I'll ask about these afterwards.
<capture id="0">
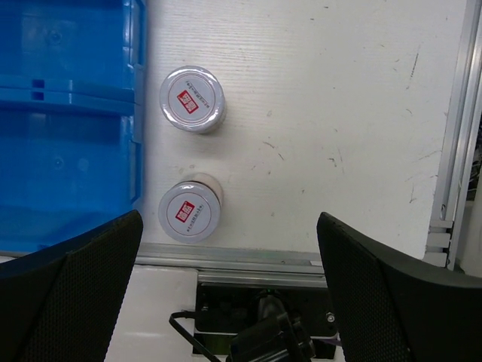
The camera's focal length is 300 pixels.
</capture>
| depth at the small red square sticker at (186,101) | 0.277 meters |
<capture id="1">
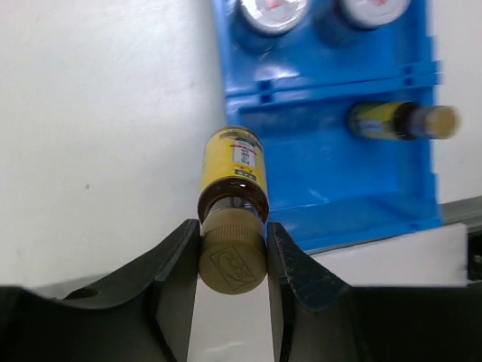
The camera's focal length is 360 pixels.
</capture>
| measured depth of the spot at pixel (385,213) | 0.384 meters |
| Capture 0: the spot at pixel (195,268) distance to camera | 0.404 meters |
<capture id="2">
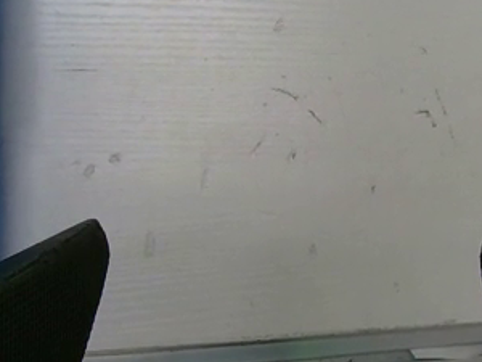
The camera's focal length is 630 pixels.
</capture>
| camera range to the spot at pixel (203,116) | 0.363 meters |
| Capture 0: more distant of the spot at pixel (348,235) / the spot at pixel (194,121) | the spot at pixel (194,121) |
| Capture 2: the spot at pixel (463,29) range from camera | 0.368 meters |
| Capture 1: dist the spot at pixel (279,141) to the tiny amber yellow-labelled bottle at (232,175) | 0.267 meters |
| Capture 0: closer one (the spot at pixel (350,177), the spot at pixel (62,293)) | the spot at pixel (62,293) |
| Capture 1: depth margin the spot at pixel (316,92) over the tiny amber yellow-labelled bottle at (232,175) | 0.144 meters |
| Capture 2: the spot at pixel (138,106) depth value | 0.361 meters |
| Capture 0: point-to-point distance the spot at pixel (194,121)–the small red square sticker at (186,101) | 0.019 meters |
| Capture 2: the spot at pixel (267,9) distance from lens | 0.363 meters |
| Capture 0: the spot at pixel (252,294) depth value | 0.401 meters |
